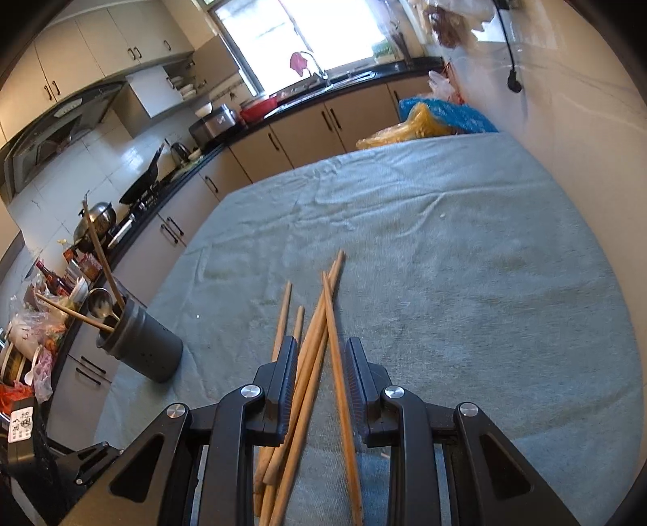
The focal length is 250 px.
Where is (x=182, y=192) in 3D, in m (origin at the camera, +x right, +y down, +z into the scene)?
(-0.732, -0.467, 1.135)

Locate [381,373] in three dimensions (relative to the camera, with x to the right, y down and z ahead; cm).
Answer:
(2.5, 3.7, 9.2)

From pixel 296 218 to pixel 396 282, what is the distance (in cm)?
21.1

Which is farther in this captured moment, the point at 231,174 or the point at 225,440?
the point at 231,174

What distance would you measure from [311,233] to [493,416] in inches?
11.53

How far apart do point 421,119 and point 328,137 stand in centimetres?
80.4

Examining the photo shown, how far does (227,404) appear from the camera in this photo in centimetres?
7.0

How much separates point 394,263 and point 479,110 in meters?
0.888

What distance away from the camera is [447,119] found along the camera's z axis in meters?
0.591

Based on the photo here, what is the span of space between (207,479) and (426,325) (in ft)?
0.605

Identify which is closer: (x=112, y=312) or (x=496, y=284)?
(x=496, y=284)

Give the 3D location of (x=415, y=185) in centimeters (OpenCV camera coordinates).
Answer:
(13.3, -13.0, 30.9)

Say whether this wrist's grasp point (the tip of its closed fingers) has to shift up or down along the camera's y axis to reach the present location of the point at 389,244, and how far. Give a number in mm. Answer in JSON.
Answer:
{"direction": "up", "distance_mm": 74}

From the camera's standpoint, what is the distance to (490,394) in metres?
0.128

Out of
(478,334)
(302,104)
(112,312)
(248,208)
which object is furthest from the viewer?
(302,104)

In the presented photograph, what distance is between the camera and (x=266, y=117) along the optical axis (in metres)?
1.260

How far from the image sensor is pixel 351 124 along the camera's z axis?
1.191 meters

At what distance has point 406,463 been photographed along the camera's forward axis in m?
0.048

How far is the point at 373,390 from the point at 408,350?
0.111m

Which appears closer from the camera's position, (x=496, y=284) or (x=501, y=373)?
(x=501, y=373)

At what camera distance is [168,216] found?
105.9cm

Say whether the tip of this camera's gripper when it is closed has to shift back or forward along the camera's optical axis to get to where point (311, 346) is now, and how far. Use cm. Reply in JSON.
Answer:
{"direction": "forward", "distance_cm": 7.9}

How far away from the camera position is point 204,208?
127.7 centimetres

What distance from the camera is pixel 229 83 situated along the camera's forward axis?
1481 mm

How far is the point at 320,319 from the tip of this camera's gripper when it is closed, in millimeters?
98

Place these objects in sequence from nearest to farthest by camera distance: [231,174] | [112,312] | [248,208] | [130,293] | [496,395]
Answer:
1. [496,395]
2. [112,312]
3. [248,208]
4. [130,293]
5. [231,174]

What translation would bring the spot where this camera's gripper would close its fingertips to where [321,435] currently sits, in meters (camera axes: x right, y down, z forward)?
(0.001, 0.081, 0.031)
